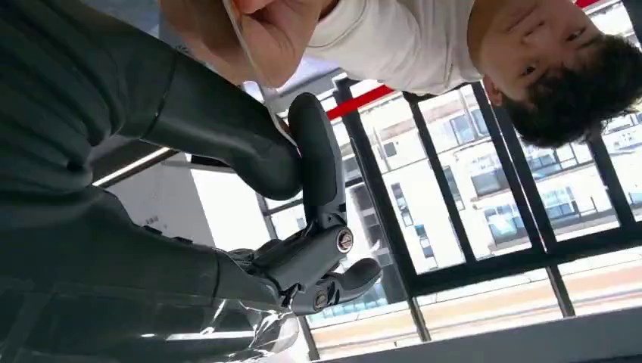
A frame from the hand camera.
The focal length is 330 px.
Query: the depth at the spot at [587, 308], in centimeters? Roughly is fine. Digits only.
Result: 294
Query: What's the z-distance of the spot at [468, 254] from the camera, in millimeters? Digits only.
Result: 3102
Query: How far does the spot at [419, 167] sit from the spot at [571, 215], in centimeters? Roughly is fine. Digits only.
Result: 135
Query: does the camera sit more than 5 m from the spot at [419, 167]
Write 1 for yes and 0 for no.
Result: 0
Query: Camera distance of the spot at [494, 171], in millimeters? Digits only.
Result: 3032
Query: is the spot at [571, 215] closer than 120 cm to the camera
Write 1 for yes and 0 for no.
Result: 0
